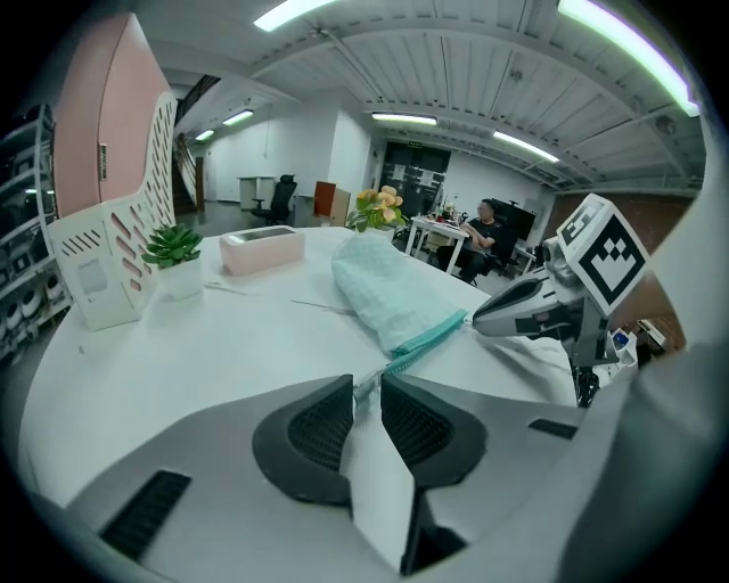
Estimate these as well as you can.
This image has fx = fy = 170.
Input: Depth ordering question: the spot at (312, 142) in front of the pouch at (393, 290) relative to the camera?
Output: Nope
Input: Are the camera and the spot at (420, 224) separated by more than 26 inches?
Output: Yep
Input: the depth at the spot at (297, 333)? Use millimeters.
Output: 154 millimeters
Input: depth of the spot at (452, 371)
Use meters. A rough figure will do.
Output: 0.14 meters
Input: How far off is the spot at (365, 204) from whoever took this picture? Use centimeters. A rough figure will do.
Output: 31 centimeters
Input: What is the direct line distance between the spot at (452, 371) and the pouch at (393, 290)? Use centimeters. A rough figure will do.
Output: 11 centimeters
